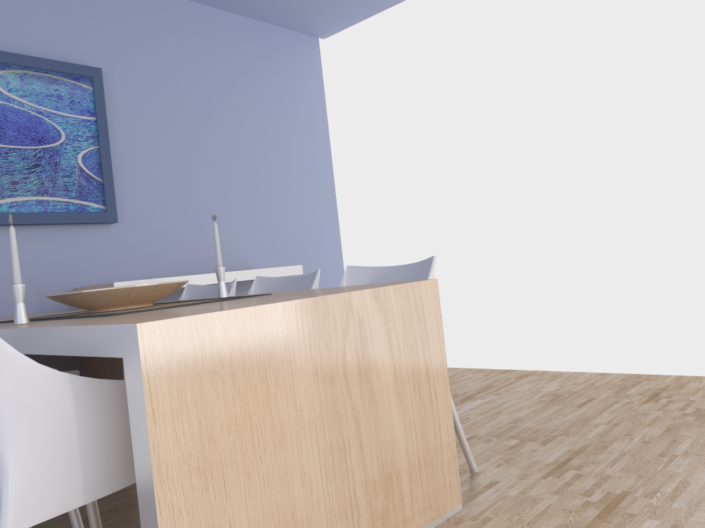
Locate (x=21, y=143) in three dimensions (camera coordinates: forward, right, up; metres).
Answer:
(3.19, -1.73, 0.63)

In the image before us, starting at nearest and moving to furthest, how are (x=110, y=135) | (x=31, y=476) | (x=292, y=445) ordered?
1. (x=31, y=476)
2. (x=292, y=445)
3. (x=110, y=135)

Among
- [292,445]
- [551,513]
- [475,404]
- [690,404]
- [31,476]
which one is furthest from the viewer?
[475,404]

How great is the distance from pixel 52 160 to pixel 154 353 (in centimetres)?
256

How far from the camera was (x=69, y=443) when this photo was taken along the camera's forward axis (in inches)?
47.2

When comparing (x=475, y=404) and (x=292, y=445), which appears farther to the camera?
(x=475, y=404)

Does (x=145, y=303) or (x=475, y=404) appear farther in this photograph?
(x=475, y=404)

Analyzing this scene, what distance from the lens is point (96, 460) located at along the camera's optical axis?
1.23 meters

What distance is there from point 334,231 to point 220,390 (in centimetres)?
371

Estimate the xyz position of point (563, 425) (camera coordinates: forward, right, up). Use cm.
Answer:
(266, 92, -70)

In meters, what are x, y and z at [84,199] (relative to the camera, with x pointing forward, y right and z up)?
(3.40, -1.49, 0.36)

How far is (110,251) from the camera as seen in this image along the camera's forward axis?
3.56 meters

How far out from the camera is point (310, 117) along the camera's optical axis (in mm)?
4867

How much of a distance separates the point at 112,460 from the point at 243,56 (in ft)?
12.1

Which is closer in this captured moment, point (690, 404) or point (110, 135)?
point (690, 404)

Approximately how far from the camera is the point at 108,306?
212cm

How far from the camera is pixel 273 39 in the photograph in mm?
4643

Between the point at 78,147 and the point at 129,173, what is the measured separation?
1.16 feet

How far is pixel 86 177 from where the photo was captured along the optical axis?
342cm

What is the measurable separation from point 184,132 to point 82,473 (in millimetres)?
3111

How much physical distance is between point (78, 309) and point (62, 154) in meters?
0.85

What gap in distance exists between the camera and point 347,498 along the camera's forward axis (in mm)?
1528

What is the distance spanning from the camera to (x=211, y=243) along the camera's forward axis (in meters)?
4.07
